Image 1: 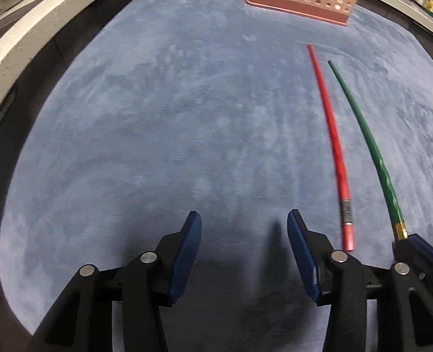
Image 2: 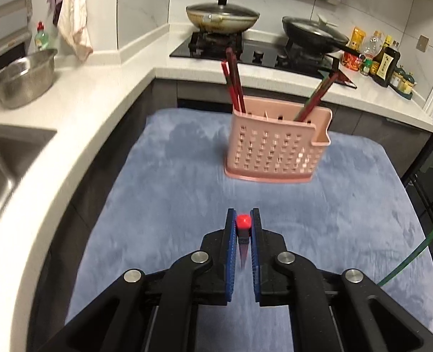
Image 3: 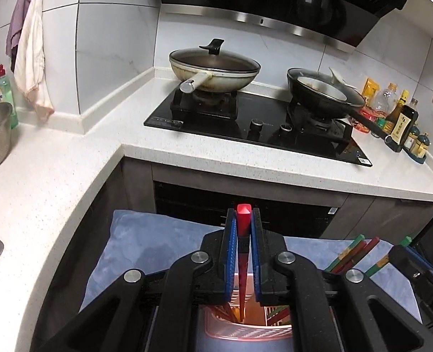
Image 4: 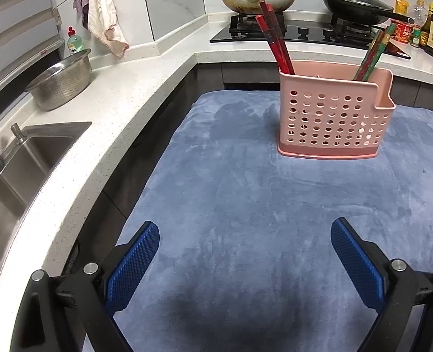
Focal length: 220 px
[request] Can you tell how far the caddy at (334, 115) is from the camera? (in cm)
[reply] 26.9 cm.
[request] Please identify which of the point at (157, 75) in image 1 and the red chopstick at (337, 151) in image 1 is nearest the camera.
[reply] The red chopstick at (337, 151) in image 1.
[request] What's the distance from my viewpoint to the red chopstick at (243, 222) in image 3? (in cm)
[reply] 11.4 cm.
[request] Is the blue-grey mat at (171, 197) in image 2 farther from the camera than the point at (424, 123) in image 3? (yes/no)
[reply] No.
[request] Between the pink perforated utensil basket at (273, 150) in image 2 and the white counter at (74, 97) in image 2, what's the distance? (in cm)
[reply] 53.9 cm.
